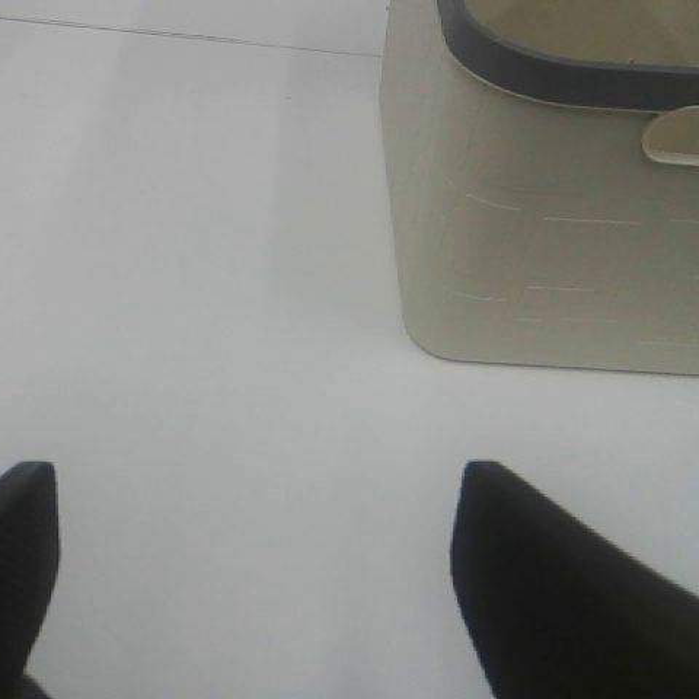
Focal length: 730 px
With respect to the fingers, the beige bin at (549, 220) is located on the right.
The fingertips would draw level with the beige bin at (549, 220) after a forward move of 9 inches.
